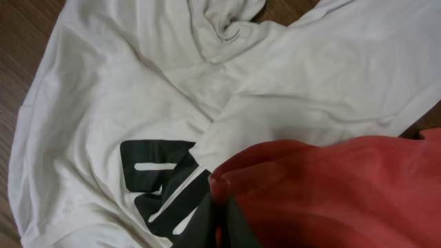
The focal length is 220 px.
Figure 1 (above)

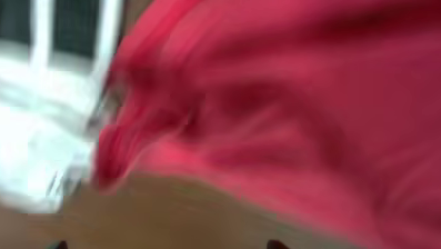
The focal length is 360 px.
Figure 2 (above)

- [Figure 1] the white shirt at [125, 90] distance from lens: 17.5 cm.
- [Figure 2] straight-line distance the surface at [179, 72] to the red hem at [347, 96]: 8.6 cm.
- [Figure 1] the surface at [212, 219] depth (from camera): 7.3 cm.
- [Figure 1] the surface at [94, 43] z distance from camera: 16.1 cm.
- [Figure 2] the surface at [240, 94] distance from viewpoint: 18.6 cm.
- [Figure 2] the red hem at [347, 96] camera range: 19.3 cm.
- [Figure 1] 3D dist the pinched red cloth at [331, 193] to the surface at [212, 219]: 14.4 cm.
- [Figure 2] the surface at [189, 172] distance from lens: 22.8 cm.
